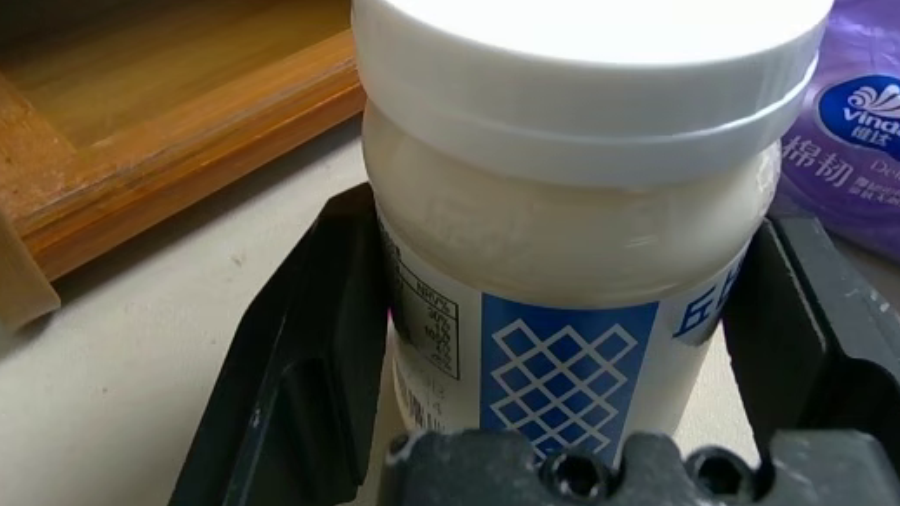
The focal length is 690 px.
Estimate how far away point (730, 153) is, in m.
0.065
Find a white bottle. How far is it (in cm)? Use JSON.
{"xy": [588, 37], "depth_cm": 5.9}
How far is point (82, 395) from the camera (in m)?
0.137
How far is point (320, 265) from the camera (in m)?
0.083
